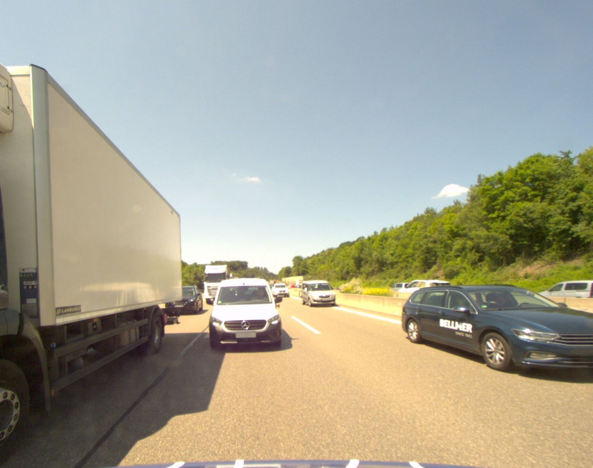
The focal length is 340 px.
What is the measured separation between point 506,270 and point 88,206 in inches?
2130

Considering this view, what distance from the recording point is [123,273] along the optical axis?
17.9ft

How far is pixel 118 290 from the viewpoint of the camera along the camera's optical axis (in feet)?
16.7

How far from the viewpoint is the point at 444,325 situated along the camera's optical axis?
24.9ft

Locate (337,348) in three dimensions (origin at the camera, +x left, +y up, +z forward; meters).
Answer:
(-0.98, -2.95, 8.58)

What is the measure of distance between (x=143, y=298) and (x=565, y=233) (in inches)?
1982

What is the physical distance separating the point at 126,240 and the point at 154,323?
243 cm

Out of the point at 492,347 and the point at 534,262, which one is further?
the point at 534,262

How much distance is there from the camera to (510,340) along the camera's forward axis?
6.23 metres

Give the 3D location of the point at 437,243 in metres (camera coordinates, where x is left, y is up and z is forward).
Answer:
(-25.87, -2.57, 70.99)

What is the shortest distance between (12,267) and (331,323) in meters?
12.3

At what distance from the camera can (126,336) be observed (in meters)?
5.44

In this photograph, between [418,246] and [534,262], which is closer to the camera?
[534,262]

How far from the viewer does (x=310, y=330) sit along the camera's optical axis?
1219cm

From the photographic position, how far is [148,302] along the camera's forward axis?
6765 mm

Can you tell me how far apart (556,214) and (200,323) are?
4664 centimetres

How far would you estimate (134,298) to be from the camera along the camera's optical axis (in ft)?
19.3

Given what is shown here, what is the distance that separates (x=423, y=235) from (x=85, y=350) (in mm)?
74060

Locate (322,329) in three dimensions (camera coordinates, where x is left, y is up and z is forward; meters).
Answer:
(-0.85, -3.51, 12.30)

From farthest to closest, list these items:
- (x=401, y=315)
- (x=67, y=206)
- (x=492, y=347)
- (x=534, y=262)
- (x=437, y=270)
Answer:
(x=437, y=270) > (x=534, y=262) > (x=401, y=315) > (x=492, y=347) > (x=67, y=206)

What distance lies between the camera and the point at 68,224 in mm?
3773

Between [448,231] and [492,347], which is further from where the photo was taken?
[448,231]

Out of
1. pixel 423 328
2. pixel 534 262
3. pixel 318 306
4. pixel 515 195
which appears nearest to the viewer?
pixel 423 328
